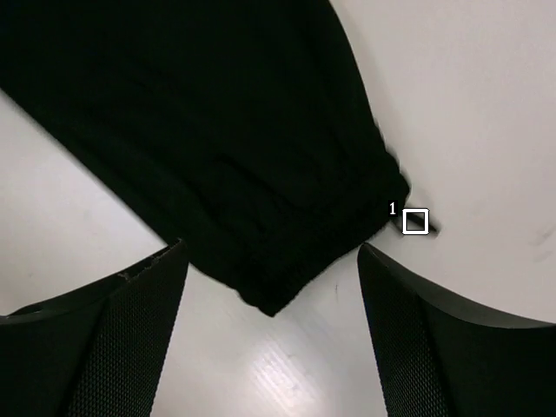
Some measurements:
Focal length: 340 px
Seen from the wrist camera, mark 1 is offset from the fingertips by 118 millimetres right.
